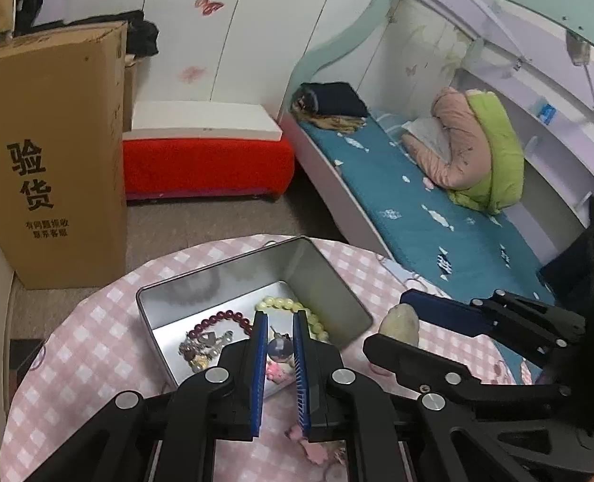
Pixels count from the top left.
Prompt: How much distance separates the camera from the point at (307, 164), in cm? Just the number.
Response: 128.9

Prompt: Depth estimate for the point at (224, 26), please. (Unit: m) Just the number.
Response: 1.015

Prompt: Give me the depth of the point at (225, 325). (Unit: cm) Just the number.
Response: 23.7

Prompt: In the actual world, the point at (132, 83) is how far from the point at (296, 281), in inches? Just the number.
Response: 38.5

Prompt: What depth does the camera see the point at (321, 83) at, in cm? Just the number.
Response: 133.0

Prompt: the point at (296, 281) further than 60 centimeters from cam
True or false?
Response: False.

